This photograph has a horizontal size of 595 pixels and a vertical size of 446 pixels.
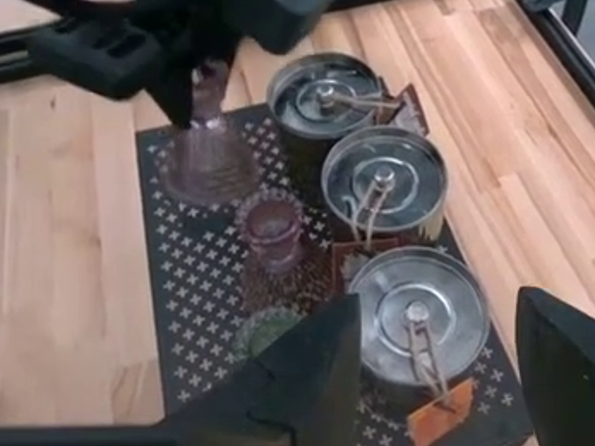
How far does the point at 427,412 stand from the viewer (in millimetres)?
265

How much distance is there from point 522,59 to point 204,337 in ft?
1.752

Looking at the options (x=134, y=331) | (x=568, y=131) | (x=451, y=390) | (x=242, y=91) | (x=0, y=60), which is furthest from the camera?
(x=0, y=60)

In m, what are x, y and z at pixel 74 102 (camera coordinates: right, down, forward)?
(-0.264, -0.146, 0.719)

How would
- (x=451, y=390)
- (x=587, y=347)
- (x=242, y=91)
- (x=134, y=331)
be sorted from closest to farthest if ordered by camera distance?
(x=587, y=347), (x=451, y=390), (x=134, y=331), (x=242, y=91)

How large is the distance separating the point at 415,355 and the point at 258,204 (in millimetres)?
127

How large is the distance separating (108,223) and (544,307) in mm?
576

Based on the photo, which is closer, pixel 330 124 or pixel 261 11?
pixel 261 11

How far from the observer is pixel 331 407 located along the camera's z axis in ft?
0.255

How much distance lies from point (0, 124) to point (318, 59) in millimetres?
481

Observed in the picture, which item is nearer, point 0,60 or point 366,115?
point 366,115

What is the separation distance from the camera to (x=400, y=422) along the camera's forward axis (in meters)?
0.333

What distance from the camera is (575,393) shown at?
73mm

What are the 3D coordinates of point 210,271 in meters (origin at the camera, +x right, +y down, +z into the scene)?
(-0.060, 0.035, 0.410)

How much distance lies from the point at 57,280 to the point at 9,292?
44mm

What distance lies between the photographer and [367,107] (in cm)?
36.0

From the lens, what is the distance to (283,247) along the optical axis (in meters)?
0.335

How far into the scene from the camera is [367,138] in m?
0.347

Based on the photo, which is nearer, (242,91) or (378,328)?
(378,328)

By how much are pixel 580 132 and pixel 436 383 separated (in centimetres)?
46.6

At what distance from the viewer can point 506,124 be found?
2.034 ft

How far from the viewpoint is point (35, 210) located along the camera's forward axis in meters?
0.637

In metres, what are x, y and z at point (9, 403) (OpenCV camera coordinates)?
(-0.244, 0.156, 0.526)
